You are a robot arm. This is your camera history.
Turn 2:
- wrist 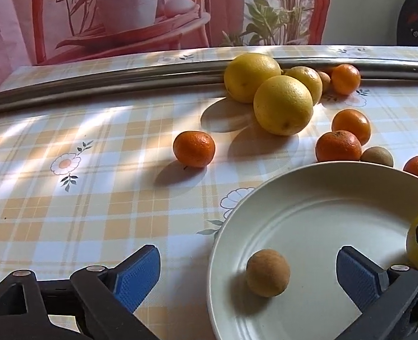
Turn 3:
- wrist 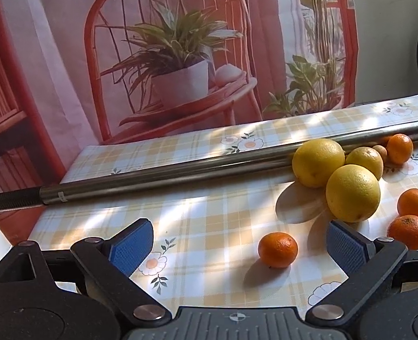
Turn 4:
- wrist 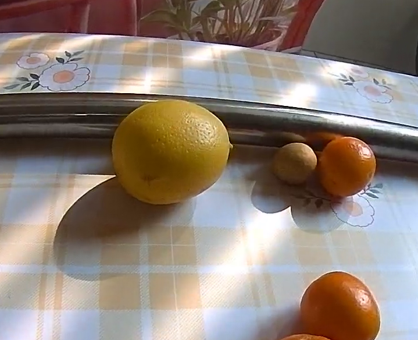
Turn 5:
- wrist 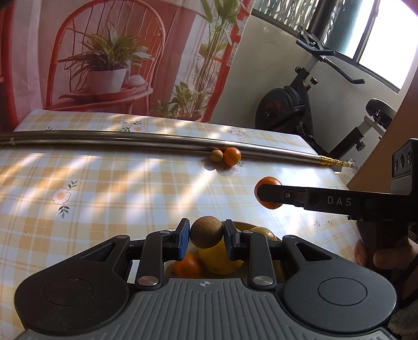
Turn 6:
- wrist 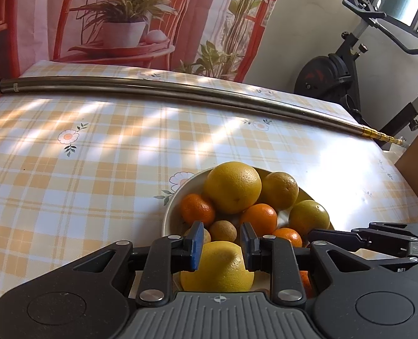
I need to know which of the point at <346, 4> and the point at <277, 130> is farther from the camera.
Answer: the point at <346, 4>
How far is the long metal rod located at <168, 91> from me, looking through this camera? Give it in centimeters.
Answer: 36.8 cm
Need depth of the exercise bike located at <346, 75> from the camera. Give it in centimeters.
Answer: 101.3 cm
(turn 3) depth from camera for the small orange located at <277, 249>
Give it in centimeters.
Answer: 24.1 cm
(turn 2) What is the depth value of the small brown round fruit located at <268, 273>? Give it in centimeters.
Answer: 17.5 cm
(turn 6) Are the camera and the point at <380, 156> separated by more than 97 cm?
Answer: no
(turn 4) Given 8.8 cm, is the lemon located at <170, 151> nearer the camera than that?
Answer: no
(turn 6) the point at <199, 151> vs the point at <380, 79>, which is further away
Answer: the point at <380, 79>
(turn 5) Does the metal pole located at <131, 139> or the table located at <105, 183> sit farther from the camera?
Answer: the metal pole
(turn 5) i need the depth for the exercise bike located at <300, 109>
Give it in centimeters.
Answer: 105.9 cm
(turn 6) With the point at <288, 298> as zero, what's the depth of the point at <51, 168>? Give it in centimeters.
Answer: 16.1 cm
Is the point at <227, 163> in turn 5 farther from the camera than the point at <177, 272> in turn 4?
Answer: yes
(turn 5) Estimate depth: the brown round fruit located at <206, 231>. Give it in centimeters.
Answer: 13.0 cm
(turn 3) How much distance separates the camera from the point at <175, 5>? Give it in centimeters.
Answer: 55.9 cm
